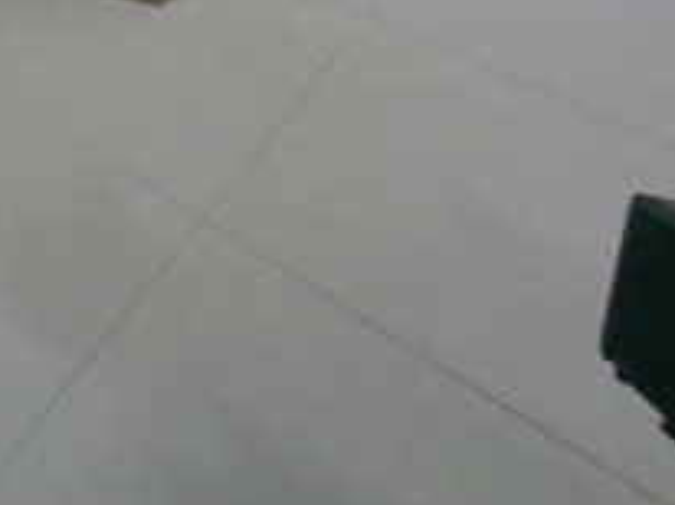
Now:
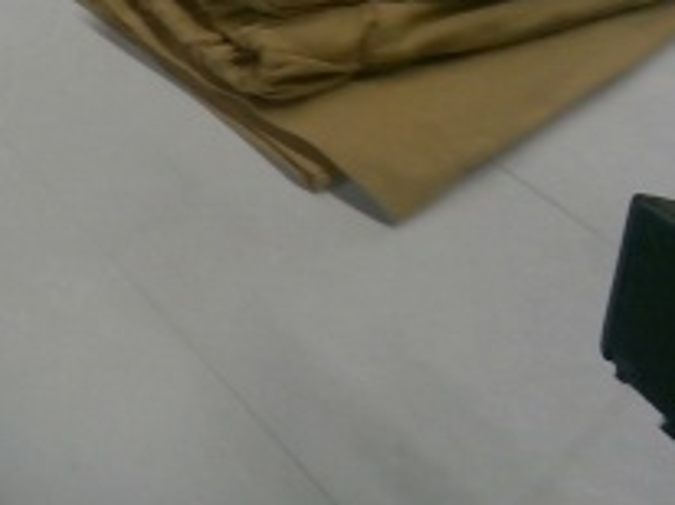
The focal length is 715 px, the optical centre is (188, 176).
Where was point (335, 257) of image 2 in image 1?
[120, 32]
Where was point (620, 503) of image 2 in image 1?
[322, 134]
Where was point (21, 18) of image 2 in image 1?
out of view
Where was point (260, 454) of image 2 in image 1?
[77, 159]
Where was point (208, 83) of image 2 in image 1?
out of view
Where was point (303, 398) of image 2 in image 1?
[104, 120]
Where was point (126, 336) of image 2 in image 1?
out of view
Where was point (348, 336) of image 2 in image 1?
[134, 77]
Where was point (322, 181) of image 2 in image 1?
out of view
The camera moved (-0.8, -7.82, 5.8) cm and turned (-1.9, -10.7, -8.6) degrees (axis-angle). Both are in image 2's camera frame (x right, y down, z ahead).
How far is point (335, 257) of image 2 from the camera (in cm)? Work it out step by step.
Match in image 1: (120, 32)
Lens distortion: small
Without the rotation = (120, 32) rotated by (1.9, 10.7, 8.6) degrees = (278, 8)
Shift in y = 8 - 257 = -249 px
Pixels from centre = 8 - 176 = -168 px
Depth = (focal length * move down - pixels from centre * move ahead) / shift = (715 * (-7.82) - (-168) * 5.8) / (-249) = (-5591.3 - (-974.4)) / (-249) = -4616.9 / (-249) = 18.5 cm
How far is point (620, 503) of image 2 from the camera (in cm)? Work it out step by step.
Match in image 1: (322, 134)
Lens distortion: small
Without the rotation = (322, 134) rotated by (1.9, 10.7, 8.6) degrees = (474, 139)
Shift in y = 139 - 503 = -364 px
Pixels from centre = 139 - 176 = -37 px
Depth = (focal length * move down - pixels from centre * move ahead) / shift = (715 * (-7.82) - (-37) * 5.8) / (-364) = (-5591.3 - (-214.6)) / (-364) = -5376.7 / (-364) = 14.8 cm
